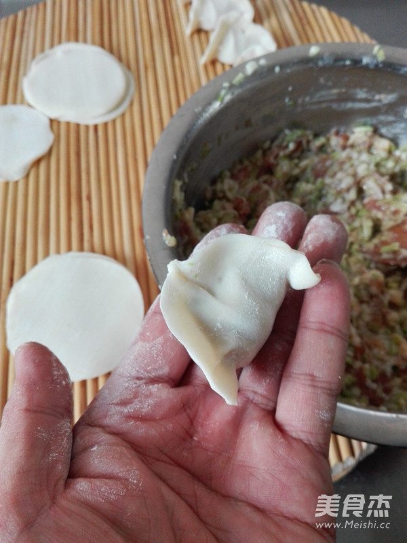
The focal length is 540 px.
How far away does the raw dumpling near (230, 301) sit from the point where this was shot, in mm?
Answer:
205
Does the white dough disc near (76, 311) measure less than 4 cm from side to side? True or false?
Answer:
False
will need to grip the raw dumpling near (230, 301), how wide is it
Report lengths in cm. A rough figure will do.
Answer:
5
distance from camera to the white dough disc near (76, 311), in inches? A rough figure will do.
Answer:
11
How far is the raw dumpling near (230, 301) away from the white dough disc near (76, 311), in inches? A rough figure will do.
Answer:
4
